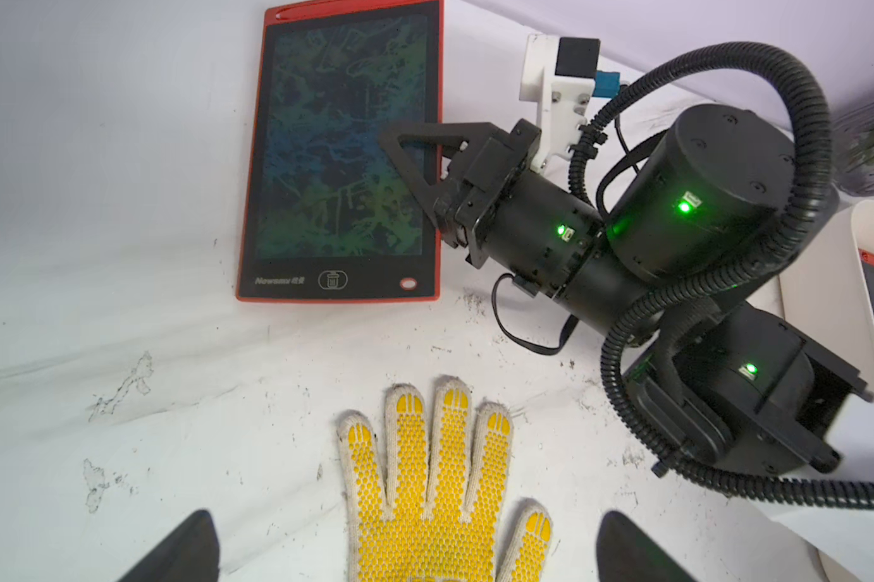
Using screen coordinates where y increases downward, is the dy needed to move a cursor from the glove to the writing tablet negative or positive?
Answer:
negative
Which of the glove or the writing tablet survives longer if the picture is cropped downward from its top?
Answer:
the glove
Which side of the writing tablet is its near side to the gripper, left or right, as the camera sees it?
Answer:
right
